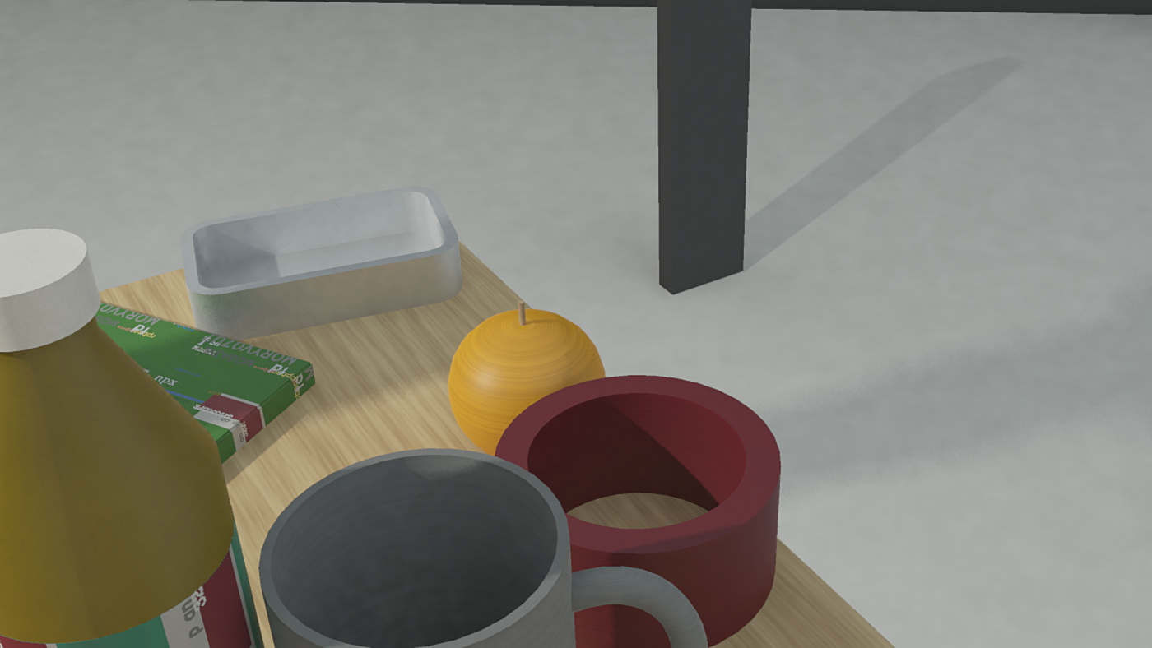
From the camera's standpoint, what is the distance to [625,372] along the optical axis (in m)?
2.00

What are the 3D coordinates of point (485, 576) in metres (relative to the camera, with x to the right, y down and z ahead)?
(-0.027, 0.076, 0.394)

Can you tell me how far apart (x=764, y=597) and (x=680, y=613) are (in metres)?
0.12

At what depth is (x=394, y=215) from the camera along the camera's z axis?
69.2cm

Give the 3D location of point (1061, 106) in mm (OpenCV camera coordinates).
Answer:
(1023, -458, 2768)

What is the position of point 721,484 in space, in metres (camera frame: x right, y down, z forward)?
(0.054, 0.060, 0.489)

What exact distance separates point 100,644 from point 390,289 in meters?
0.35

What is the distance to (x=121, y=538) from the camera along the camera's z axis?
0.29m

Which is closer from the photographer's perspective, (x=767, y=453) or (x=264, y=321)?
(x=767, y=453)

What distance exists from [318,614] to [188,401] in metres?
0.21

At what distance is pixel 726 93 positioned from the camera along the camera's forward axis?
6.692 ft

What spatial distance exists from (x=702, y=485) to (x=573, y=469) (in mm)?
49

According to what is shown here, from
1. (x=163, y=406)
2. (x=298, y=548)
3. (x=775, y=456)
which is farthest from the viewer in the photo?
(x=775, y=456)

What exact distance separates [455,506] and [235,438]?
0.20 m

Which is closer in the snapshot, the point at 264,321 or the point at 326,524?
the point at 326,524

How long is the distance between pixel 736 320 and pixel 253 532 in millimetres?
1653

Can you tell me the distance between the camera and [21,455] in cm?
28.1

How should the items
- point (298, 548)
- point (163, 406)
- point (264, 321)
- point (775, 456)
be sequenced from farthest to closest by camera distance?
point (264, 321) → point (775, 456) → point (298, 548) → point (163, 406)

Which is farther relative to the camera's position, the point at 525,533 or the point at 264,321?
the point at 264,321

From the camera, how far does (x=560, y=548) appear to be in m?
0.34

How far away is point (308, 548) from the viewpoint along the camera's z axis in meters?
0.36

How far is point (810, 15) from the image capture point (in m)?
3.31

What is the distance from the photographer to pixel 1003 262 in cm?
223.0
